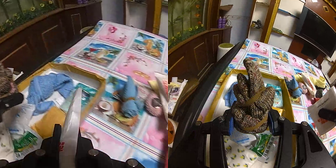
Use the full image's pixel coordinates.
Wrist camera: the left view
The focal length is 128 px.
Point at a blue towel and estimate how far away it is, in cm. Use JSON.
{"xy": [47, 85], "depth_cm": 28.5}
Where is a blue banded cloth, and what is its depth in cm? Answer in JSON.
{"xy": [130, 99], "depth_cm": 23.1}
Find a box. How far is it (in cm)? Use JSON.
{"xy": [95, 79], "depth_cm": 28.5}
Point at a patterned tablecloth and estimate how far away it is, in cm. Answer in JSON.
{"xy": [151, 54], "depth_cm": 35.9}
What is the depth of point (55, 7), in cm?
108.8
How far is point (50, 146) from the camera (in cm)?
8.7
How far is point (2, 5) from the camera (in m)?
0.750
